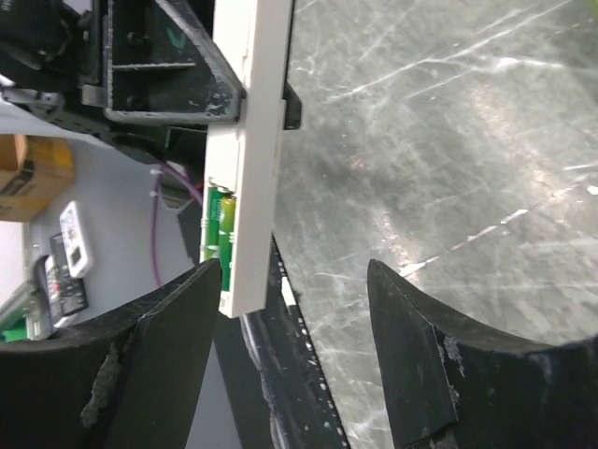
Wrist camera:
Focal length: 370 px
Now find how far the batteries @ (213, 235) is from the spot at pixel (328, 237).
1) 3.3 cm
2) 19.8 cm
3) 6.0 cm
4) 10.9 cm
2)
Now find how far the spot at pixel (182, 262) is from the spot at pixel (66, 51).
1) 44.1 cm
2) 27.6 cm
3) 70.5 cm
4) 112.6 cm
2)
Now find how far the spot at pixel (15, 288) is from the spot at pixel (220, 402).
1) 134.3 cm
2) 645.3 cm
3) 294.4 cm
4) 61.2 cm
4)
